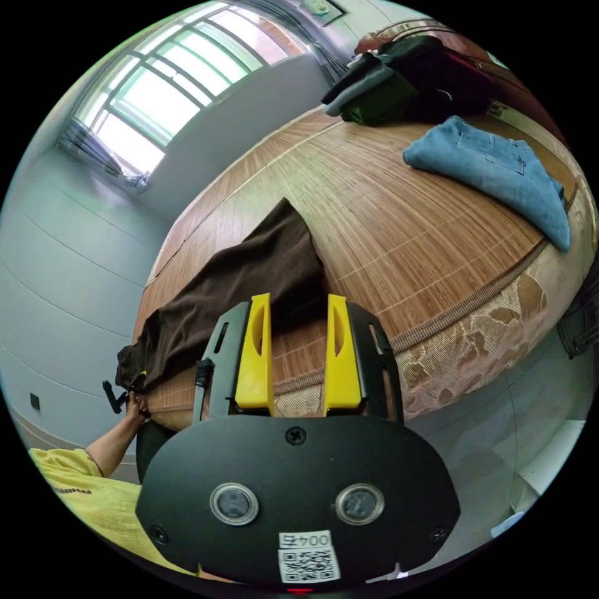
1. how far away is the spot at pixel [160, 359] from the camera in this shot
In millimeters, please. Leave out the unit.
497
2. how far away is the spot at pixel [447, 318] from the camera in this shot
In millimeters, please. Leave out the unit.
157
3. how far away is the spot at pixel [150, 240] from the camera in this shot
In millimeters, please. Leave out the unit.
1776
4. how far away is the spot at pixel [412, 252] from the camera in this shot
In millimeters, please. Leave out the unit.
212
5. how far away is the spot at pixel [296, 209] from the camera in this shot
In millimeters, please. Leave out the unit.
402
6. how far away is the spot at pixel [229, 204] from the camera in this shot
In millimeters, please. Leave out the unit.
689
